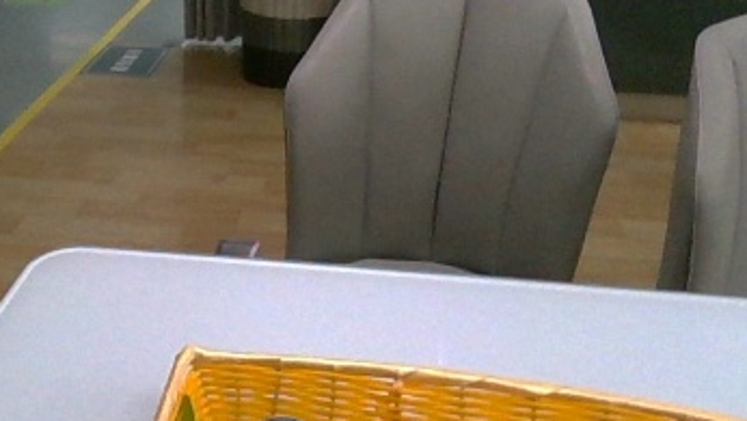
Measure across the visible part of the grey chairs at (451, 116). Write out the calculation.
Physical size: about 37.8 cm
Opposite edges: (286, 102), (616, 130)
Size in the image = sqrt((616 - 286)^2 + (130 - 102)^2) = 331 px
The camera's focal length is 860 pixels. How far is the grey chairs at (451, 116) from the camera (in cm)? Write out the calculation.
Depth = focal length * physical size / size in the image = 860 * 37.8 / 331 = 98.2 cm
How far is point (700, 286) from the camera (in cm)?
98.5
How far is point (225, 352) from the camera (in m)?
0.58
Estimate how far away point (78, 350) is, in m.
0.72
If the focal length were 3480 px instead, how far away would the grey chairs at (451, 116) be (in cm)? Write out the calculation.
Depth = focal length * physical size / size in the image = 3480 * 37.8 / 331 = 397.4 cm
